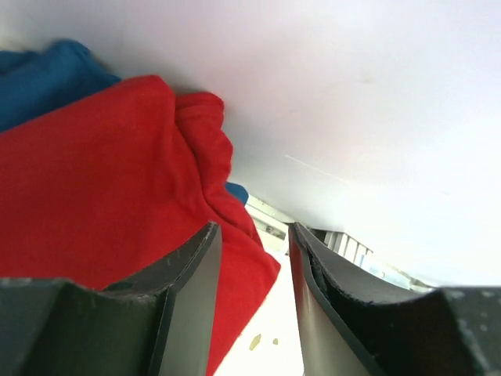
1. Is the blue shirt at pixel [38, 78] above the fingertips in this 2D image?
yes
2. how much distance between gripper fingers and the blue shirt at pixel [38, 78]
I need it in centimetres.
15.5 cm
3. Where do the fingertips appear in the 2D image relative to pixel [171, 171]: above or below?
below
